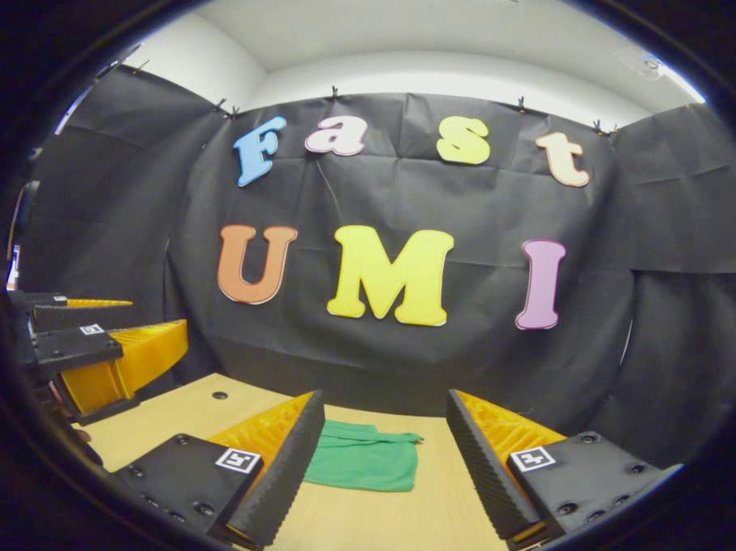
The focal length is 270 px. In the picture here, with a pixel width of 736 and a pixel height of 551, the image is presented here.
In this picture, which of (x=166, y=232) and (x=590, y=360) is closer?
(x=590, y=360)

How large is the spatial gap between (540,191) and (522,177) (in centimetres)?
8.4

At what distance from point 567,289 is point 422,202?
0.573m

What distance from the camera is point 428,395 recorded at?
70.1 cm

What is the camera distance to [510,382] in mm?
661

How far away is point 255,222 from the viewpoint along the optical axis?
845 mm

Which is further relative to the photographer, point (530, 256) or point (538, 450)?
point (530, 256)

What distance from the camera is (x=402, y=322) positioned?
28.80 inches

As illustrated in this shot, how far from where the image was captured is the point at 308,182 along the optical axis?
2.746ft

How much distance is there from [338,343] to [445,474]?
518mm

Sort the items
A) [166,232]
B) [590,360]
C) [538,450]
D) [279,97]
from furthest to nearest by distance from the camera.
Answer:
[279,97] → [166,232] → [590,360] → [538,450]

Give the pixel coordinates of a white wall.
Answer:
[431,79]

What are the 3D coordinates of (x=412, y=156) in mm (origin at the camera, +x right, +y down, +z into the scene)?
(150, -475, 816)

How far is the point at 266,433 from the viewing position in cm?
8.9

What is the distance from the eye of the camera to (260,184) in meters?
0.867

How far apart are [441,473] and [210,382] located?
0.797 m

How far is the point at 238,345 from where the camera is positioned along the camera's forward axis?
0.793 meters

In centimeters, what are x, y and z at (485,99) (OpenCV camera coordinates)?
(50.3, -90.7, 80.9)
